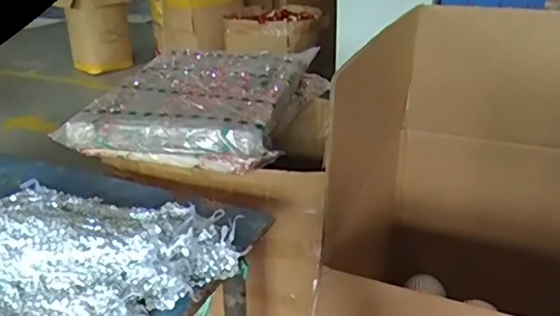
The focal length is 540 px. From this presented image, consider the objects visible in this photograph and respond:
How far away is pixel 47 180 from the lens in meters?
0.973

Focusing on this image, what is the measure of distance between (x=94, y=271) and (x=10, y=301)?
0.103m

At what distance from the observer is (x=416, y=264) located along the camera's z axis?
146.2cm

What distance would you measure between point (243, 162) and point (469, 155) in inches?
26.94

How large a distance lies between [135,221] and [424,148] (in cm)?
88.7

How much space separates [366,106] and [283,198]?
50.9cm

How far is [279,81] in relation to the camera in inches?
44.56

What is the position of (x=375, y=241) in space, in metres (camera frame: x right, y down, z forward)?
(0.268, 0.233, 1.493)

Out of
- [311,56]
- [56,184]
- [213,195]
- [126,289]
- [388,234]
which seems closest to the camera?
[126,289]

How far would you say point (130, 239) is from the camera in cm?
68.7

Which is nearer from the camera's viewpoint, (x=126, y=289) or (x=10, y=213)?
(x=126, y=289)

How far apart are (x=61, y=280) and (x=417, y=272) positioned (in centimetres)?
104.8

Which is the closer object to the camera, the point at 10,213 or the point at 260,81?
the point at 10,213

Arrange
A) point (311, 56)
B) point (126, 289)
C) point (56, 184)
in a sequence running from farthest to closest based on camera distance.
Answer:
1. point (311, 56)
2. point (56, 184)
3. point (126, 289)

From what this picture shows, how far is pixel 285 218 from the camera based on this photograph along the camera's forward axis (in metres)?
1.065

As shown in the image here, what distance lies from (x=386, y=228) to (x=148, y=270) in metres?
0.909

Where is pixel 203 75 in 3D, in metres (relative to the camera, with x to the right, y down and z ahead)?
(-0.171, -0.184, 1.189)

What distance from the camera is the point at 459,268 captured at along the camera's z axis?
1394 millimetres

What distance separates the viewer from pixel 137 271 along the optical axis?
0.663 m

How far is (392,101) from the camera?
4.486 ft

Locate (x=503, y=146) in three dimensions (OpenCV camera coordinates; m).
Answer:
(0.542, -0.027, 1.295)

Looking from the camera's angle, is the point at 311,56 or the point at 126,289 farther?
the point at 311,56

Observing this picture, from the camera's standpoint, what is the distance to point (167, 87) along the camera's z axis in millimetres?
1106
